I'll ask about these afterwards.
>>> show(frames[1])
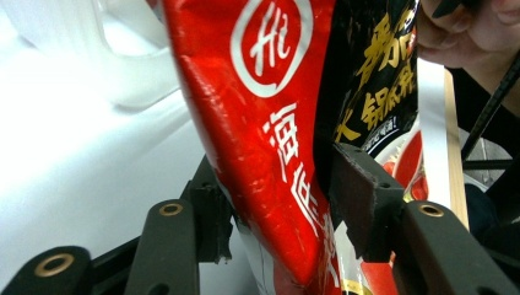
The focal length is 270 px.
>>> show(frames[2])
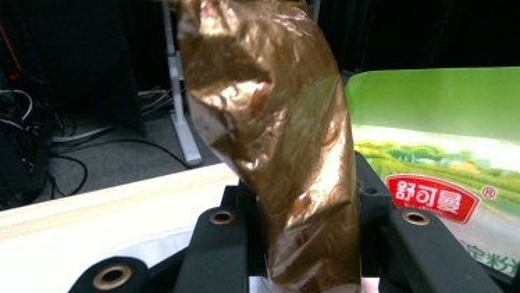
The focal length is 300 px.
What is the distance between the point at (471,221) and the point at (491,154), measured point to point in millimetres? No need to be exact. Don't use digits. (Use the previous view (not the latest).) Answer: One thousand five hundred eighty-five millimetres
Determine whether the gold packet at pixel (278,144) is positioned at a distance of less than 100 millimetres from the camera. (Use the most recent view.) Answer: Yes
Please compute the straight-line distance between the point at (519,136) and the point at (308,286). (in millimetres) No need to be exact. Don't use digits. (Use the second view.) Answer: One hundred twelve millimetres
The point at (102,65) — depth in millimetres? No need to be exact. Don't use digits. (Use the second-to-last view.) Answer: One hundred sixty-two millimetres
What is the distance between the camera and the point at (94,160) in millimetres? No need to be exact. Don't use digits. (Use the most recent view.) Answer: One thousand four hundred seven millimetres
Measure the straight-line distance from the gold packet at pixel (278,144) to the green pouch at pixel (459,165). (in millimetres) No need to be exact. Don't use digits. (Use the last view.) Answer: One hundred eight millimetres
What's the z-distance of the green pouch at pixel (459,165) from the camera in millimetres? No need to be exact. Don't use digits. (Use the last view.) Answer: One hundred thirty-two millimetres
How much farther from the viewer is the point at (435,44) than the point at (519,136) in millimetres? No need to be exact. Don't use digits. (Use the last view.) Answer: One thousand ninety-three millimetres
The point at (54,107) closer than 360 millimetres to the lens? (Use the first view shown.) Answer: Yes
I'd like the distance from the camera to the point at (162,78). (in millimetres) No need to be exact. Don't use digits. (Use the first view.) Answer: One hundred eighty-seven millimetres
